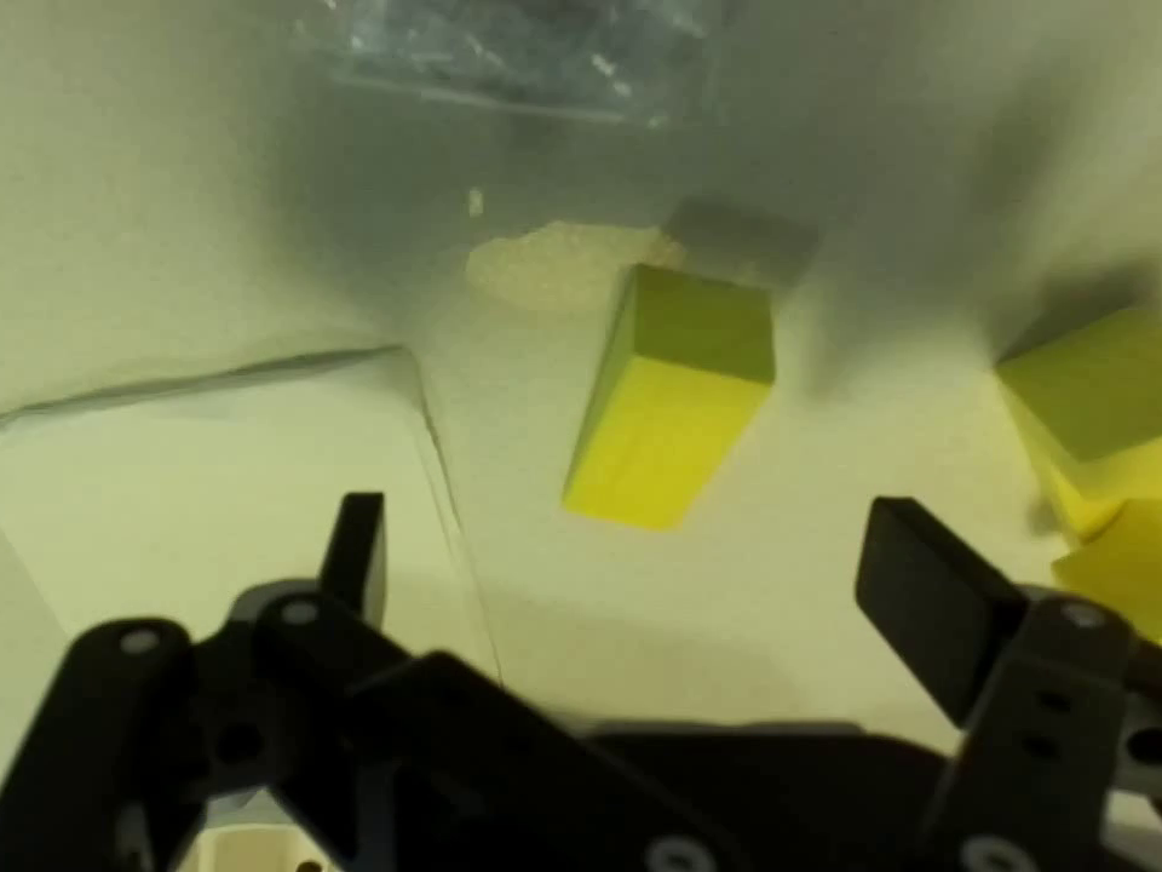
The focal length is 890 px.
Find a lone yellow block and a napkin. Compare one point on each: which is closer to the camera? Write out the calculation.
Lone yellow block: pixel (674, 400), depth ~ 18.0 cm
Napkin: pixel (220, 485), depth ~ 22.6 cm
Depths: 18.0 < 22.6
Closer: lone yellow block
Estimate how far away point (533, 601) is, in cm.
24.2
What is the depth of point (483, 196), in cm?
18.3
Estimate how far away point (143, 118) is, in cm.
18.0
